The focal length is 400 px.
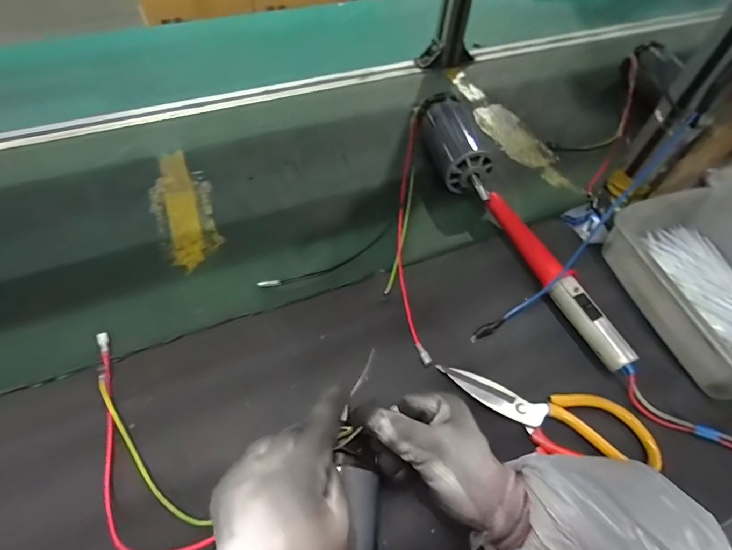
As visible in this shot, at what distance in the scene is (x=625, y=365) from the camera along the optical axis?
39.1 cm

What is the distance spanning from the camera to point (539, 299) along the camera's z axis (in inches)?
17.79

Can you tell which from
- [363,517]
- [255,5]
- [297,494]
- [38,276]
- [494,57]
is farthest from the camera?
[255,5]

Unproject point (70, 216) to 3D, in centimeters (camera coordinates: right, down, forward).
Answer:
(-37.6, -7.4, 51.3)

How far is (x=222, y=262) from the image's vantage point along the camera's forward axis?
487 mm

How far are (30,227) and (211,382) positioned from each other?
1.021 ft

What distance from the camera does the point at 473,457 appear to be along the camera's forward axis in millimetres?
285

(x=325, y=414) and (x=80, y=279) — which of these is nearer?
(x=325, y=414)

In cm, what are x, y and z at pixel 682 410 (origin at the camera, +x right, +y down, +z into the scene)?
(32.0, 13.6, 40.7)

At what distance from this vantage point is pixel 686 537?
0.24 meters

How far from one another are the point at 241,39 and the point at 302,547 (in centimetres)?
103.3

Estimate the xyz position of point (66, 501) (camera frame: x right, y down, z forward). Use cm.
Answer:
(-30.4, 23.0, 41.0)

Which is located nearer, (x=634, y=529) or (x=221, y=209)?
(x=634, y=529)

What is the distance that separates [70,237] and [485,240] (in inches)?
20.55

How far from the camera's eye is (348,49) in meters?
1.02

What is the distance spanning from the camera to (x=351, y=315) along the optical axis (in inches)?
17.30

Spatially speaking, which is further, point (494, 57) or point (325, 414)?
point (494, 57)

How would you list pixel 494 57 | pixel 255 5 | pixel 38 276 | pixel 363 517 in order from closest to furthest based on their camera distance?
1. pixel 363 517
2. pixel 38 276
3. pixel 494 57
4. pixel 255 5

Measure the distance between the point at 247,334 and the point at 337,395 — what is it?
181mm

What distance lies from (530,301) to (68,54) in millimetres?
903

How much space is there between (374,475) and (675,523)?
194mm

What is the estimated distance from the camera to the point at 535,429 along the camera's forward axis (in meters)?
0.37

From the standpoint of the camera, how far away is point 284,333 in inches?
16.48
